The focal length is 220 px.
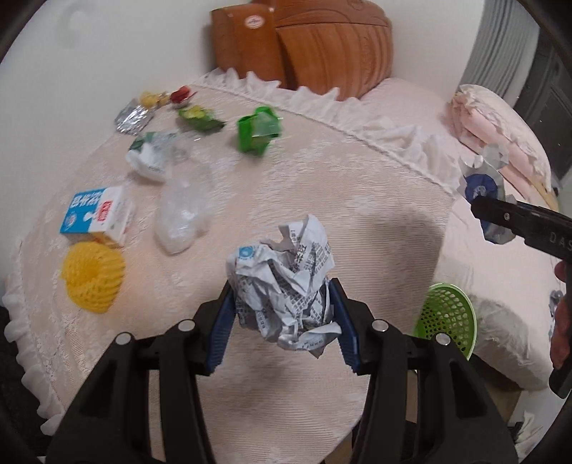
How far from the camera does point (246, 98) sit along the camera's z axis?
0.356 metres

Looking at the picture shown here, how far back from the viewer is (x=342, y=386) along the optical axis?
0.142 m

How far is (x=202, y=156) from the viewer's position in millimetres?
276

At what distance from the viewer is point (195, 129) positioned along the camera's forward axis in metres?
0.308

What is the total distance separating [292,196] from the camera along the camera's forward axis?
235mm

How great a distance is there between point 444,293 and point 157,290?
66.4cm

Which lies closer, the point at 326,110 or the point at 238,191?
the point at 238,191

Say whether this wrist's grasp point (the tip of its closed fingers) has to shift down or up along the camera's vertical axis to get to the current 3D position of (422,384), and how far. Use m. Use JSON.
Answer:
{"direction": "down", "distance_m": 0.020}

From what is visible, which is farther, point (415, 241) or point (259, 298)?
point (415, 241)

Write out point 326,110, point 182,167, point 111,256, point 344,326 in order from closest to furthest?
point 344,326
point 111,256
point 182,167
point 326,110

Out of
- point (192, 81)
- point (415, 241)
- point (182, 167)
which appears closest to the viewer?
point (415, 241)

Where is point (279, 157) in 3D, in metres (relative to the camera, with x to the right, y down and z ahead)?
(-0.003, -0.094, 0.267)

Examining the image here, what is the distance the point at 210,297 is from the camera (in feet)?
0.602

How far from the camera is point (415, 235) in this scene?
20.7cm

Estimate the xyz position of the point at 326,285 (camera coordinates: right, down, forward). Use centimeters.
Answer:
(2.1, 2.6, 10.3)

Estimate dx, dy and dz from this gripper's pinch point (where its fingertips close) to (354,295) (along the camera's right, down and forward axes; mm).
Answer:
(64, 21, 50)

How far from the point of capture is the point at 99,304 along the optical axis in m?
0.157

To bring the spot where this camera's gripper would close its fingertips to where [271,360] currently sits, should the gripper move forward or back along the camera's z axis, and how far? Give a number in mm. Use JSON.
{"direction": "forward", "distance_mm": 25}

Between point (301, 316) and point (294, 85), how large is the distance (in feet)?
1.970

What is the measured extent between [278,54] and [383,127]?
0.362 meters

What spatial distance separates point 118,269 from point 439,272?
726 mm

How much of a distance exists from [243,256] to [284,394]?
0.129m

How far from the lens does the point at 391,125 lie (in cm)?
28.9

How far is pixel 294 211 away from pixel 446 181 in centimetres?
22.4

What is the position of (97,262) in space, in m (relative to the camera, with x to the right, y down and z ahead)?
(-0.178, 0.029, 0.157)

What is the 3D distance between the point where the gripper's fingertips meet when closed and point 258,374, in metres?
0.084

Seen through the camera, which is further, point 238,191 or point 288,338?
point 238,191
